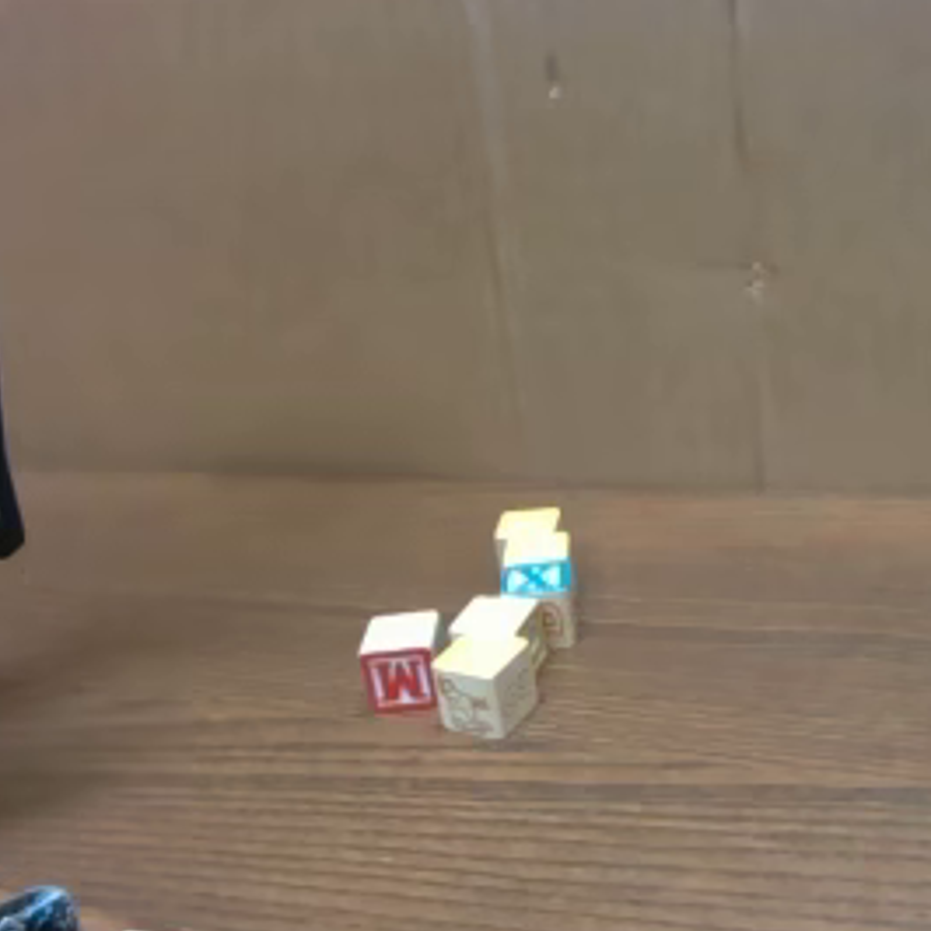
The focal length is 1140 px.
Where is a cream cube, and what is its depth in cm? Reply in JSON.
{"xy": [488, 684], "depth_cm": 44.2}
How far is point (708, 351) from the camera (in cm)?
62.7
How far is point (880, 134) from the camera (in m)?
0.549
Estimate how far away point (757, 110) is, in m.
0.563
